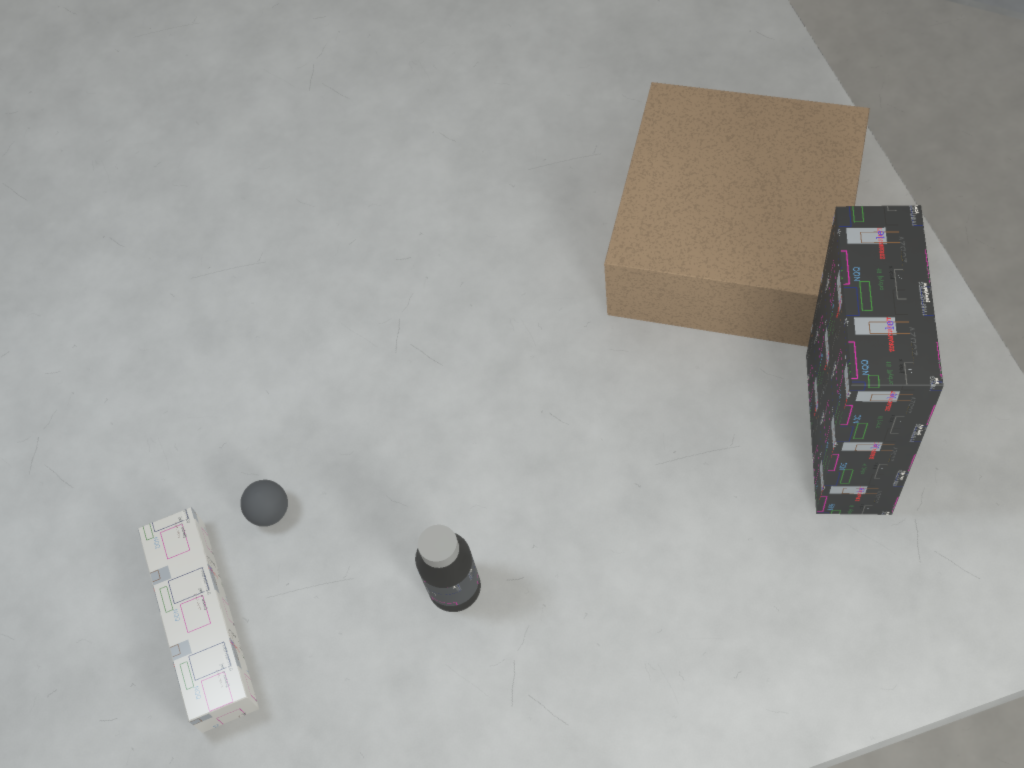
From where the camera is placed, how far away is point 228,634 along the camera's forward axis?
100.3cm

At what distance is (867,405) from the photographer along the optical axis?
0.876m

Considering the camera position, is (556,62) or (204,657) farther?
(556,62)

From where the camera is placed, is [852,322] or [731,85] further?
[731,85]

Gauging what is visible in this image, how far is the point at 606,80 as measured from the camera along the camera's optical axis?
129.5 cm

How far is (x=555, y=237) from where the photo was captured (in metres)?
1.205

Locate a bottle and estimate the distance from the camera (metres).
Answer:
(447,569), 0.966 metres

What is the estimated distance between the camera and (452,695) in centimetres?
99.7

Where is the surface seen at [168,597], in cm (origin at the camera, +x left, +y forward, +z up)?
(27.8, 102.3, -17.3)

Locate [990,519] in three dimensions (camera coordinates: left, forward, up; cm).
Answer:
(-38.7, 102.4, -11.0)

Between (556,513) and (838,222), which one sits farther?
(556,513)

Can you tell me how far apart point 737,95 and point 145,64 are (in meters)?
0.646

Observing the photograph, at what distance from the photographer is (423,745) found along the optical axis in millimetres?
980

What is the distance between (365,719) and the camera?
99.4cm

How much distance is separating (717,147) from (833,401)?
11.90 inches

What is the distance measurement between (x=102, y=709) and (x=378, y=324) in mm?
410

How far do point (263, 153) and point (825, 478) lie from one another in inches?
26.10

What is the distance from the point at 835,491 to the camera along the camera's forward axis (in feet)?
3.282
